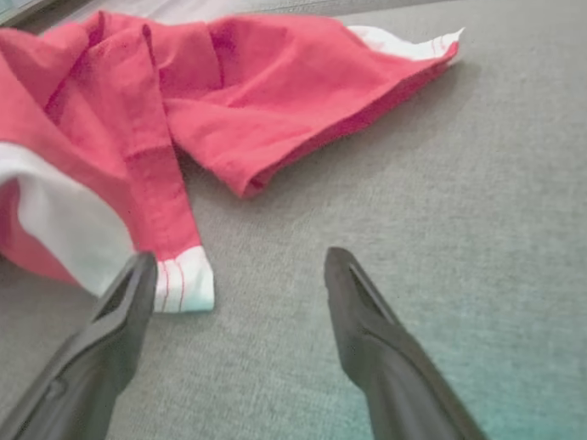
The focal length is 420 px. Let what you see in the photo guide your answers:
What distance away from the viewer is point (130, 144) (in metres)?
0.184

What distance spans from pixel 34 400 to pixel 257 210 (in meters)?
0.123

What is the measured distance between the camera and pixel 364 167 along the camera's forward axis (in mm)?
183

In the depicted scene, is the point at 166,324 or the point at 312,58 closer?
the point at 166,324

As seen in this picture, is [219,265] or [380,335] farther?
[219,265]

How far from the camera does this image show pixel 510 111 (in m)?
0.191

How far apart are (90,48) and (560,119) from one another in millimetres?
215

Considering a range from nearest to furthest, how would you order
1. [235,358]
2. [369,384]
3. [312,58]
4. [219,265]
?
[369,384], [235,358], [219,265], [312,58]

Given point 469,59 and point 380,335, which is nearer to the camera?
point 380,335

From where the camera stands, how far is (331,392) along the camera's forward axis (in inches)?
4.78

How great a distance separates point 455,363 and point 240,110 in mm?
136

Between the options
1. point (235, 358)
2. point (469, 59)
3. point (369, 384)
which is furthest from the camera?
point (469, 59)

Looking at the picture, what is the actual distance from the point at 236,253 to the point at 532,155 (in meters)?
0.118

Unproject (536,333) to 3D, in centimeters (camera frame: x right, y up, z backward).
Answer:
(6.6, -3.1, -12.3)

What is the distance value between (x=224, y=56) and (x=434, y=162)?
0.129m

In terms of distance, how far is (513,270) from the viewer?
0.137 m

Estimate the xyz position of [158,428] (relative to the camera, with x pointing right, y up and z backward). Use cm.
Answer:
(-4.2, -6.5, -12.4)

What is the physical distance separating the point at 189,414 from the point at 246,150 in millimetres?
103

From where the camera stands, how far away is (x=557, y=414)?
10.9cm

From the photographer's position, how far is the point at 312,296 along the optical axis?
14.4 centimetres

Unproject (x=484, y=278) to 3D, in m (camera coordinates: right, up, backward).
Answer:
(0.058, -0.018, -0.137)

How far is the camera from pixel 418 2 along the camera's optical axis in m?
0.495

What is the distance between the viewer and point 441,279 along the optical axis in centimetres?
13.9
